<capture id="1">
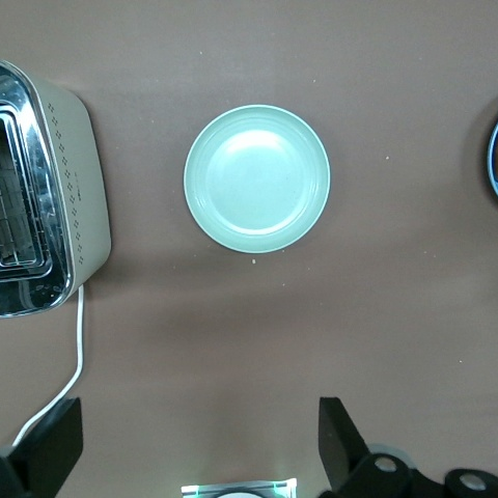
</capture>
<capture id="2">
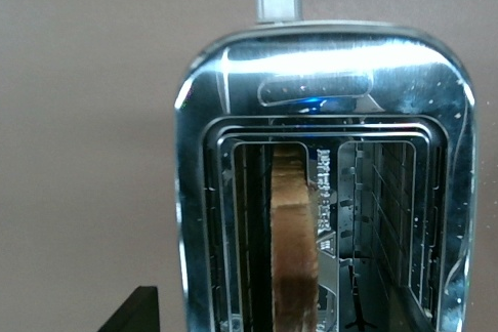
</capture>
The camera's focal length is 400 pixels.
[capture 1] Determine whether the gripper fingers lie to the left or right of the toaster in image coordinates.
Right.
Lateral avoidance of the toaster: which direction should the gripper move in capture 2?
Left.
